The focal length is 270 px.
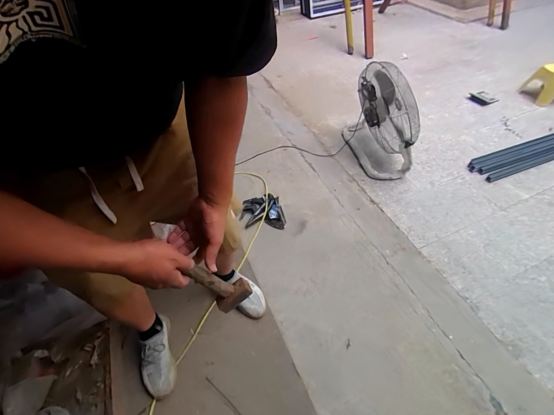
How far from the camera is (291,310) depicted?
1.113 meters

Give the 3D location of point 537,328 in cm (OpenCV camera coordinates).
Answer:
(109.4, 50.8, 112.0)

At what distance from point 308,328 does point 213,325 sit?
0.381 m

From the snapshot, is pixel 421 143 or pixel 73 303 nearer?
pixel 73 303

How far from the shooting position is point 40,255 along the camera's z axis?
328 millimetres

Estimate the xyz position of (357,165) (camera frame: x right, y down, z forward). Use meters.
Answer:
(0.519, -0.270, 1.727)

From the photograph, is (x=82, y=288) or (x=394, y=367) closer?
(x=82, y=288)

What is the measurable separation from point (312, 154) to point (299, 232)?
0.656m

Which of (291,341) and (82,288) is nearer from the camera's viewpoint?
(82,288)

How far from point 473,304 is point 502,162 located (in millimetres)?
942

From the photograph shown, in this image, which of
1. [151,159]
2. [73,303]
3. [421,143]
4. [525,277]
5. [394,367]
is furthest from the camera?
[421,143]

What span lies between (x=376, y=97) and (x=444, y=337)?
1.222m

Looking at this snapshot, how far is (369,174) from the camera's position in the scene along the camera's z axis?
1653mm

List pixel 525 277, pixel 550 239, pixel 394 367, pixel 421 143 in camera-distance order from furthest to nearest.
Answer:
pixel 421 143 → pixel 550 239 → pixel 525 277 → pixel 394 367

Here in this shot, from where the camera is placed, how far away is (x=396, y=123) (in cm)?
156.1

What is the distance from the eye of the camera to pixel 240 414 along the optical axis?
90.3 cm

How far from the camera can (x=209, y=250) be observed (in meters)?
0.532

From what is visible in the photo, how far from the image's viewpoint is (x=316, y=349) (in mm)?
1018

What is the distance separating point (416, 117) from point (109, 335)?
1.745 meters

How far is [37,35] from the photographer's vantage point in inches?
9.33

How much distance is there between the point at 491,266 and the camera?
1.285 m

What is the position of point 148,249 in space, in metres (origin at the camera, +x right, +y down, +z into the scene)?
(-0.202, 0.066, 0.420)

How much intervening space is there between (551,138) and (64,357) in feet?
8.372
